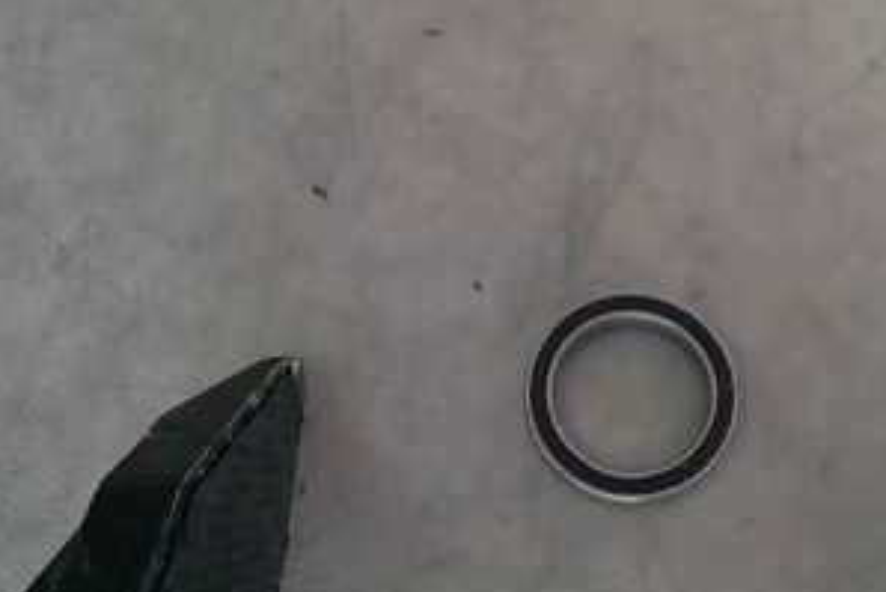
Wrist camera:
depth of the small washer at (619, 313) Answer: The camera is 111 millimetres from the small washer at (619, 313).
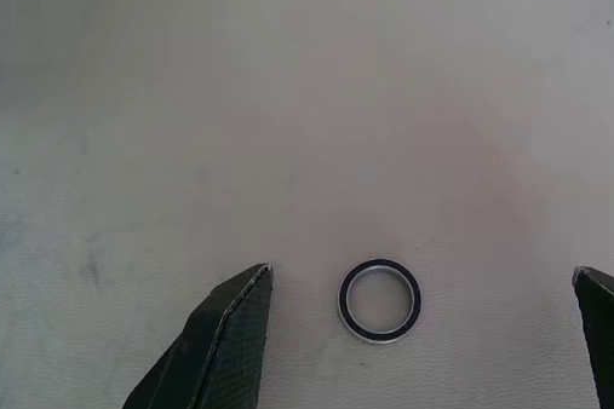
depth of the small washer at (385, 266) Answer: The camera is 113 millimetres from the small washer at (385, 266).
